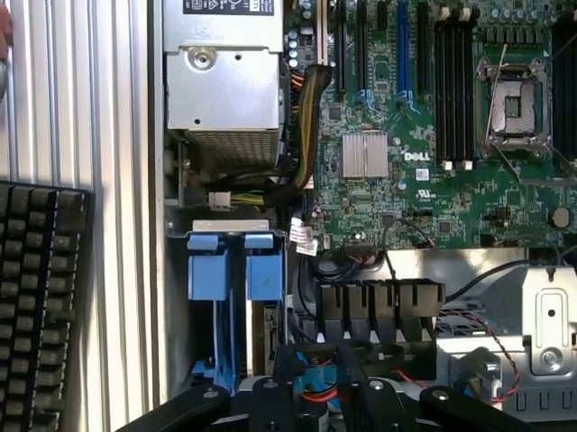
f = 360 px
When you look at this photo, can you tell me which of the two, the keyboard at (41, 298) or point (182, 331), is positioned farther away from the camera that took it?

That would be the keyboard at (41, 298).

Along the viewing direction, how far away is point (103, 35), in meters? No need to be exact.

It's roughly 0.35 meters from the lens.

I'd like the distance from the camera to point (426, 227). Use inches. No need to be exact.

14 inches from the camera.

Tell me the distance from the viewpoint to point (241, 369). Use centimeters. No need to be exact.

Its depth is about 25 centimeters.

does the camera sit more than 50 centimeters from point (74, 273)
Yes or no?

No

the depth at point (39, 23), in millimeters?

Point (39, 23) sits about 347 millimeters away.

